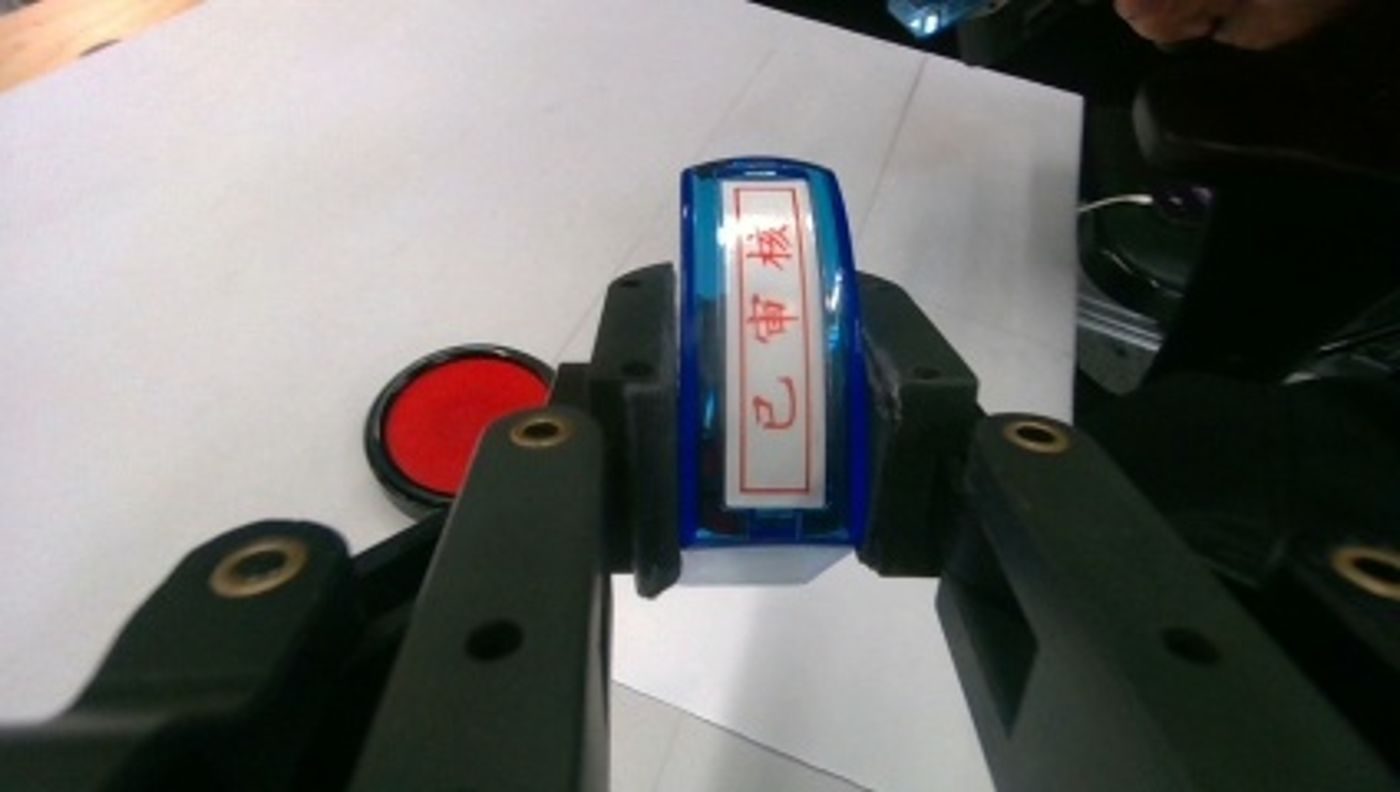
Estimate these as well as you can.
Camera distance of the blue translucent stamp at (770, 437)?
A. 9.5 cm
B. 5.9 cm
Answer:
A. 9.5 cm
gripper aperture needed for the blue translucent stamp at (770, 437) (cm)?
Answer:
2.4 cm
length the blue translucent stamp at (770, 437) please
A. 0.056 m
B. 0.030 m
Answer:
A. 0.056 m
